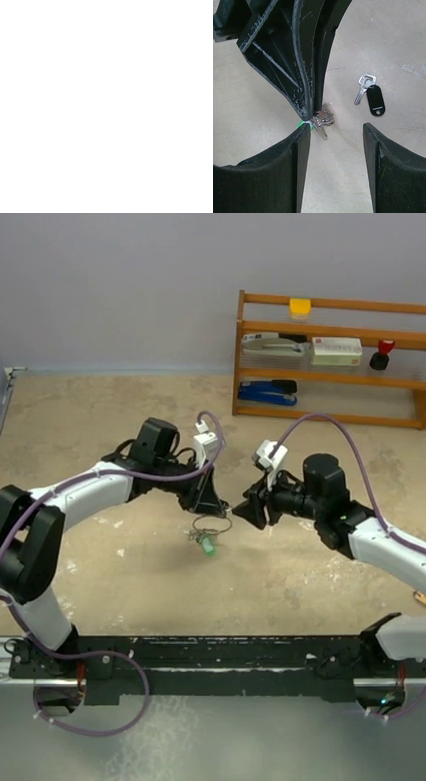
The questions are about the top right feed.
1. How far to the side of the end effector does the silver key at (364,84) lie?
Right by 4.3 cm
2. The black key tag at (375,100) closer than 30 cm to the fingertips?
Yes
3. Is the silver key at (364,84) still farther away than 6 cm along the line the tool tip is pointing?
Yes
